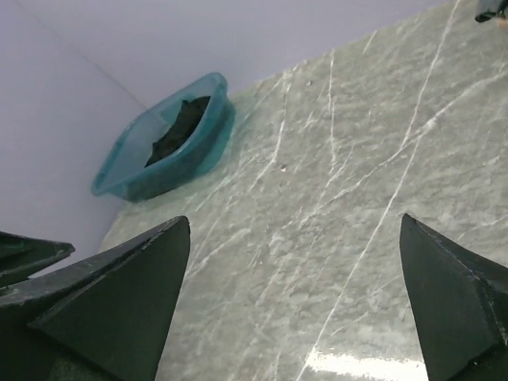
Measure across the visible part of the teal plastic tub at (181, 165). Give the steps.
Physical size ≈ 35.9 cm
Edges: (92, 191), (233, 108)
Size in the image = √((233 - 92)² + (191 - 108)²) = 164 px
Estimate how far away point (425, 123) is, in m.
0.477
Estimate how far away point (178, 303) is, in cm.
55.4
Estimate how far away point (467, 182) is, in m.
0.394
